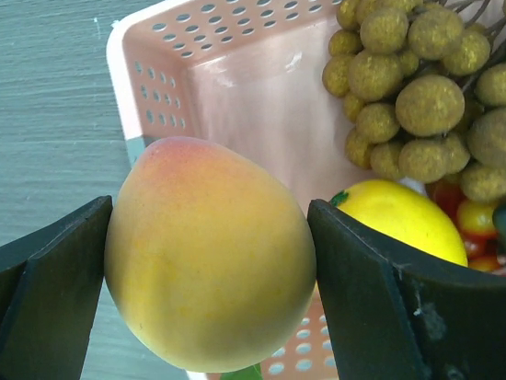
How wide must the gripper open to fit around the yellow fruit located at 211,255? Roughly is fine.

7 cm

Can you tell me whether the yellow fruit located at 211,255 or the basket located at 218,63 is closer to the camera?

the yellow fruit

